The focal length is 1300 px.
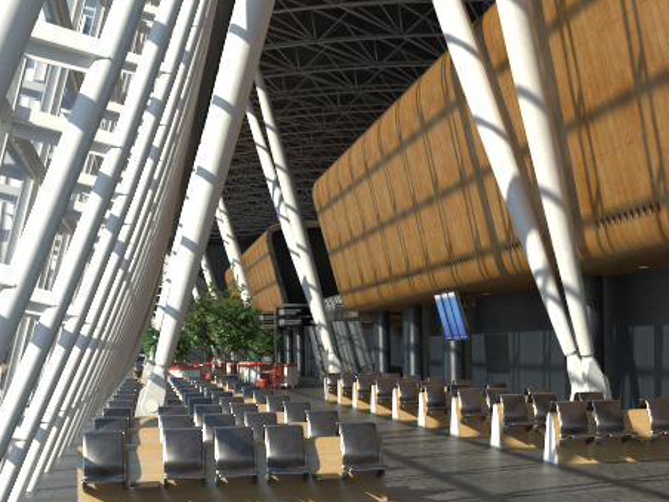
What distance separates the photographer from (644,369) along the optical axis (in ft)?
80.5

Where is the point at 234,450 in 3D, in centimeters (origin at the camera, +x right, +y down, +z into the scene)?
(-106, 215, 1405)

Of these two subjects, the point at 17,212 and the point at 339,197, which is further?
the point at 339,197

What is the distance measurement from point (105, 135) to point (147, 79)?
0.46m

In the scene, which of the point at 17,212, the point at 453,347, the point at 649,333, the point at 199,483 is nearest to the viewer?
the point at 17,212

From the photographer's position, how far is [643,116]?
61.7 ft

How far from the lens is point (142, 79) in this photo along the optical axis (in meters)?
8.96

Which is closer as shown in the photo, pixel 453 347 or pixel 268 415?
pixel 268 415

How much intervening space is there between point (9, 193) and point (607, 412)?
1038 centimetres

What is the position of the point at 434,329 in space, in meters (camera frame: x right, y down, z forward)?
(3.32, 2.61, 43.20)

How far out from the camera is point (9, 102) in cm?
888

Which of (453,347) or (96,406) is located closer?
(96,406)

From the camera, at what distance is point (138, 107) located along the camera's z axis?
895 cm

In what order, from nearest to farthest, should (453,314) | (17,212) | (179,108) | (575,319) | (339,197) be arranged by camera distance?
(17,212) < (179,108) < (575,319) < (453,314) < (339,197)

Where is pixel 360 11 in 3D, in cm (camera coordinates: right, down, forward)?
(132, -1129, 6336)

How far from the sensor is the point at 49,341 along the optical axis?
8764 mm

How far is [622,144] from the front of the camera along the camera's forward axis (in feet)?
65.0

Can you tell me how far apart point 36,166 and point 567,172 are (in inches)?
525

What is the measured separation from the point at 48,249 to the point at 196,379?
3213cm

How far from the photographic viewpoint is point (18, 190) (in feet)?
35.2

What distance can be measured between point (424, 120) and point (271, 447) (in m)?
18.3

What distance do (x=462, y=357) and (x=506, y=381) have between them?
3.66 metres

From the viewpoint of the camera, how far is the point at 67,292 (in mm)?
8795
